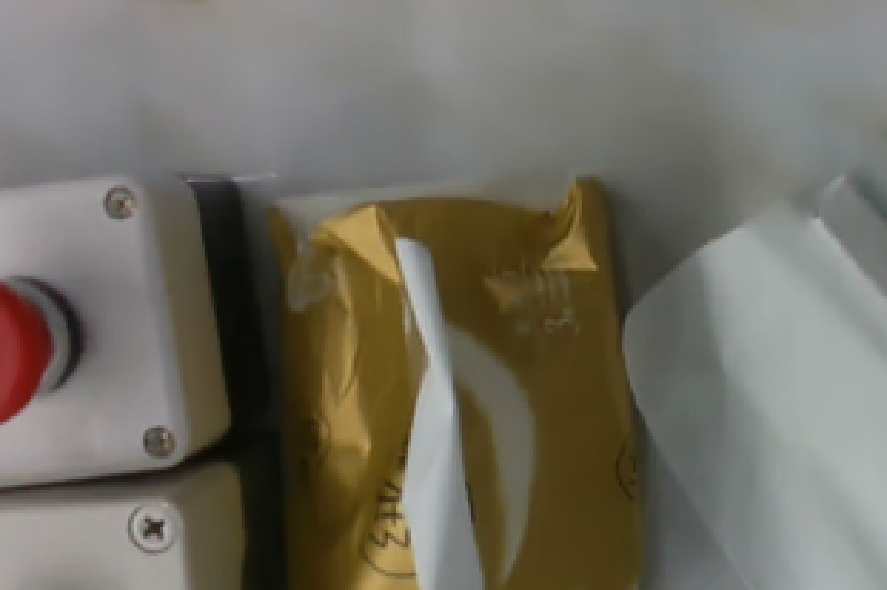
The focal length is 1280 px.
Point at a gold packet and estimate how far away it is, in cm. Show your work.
Position in the image: (523, 263)
Edges: (288, 452), (633, 436)
Size in the image = sqrt((633 - 288)^2 + (452 - 436)^2) = 345 px
Physical size: about 9.3 cm
Depth = focal length * physical size / size in the image = 1280 * 9.3 / 345 = 34.5 cm
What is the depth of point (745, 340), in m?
0.359
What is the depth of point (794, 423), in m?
0.362
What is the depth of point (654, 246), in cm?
36.7
